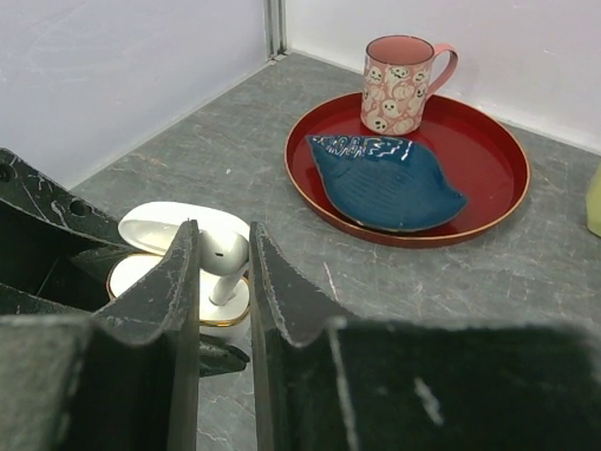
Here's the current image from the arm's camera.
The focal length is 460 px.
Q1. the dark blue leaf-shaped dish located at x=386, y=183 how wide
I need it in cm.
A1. 15.0 centimeters, roughly.

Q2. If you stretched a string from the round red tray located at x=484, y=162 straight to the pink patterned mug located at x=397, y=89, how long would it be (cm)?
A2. approx 15.2 centimeters

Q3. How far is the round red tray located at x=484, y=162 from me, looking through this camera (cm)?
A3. Looks like 60.7 centimeters.

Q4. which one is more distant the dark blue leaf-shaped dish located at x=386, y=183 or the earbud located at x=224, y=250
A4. It would be the dark blue leaf-shaped dish.

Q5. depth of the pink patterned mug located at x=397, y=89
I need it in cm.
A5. The depth is 60.5 centimeters.

